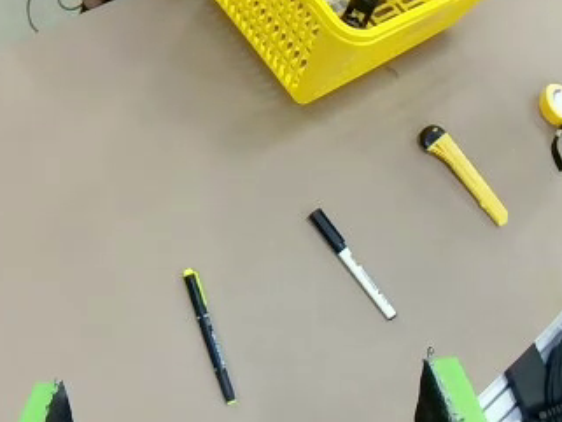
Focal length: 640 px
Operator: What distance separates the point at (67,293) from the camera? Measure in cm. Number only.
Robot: 56.4
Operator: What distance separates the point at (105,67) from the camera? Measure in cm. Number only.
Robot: 65.4
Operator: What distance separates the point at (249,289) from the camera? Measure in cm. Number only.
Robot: 61.5
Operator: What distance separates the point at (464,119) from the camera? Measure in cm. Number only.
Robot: 76.2
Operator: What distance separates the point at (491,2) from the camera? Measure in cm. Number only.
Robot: 85.6
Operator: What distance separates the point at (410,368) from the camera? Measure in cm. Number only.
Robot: 63.2
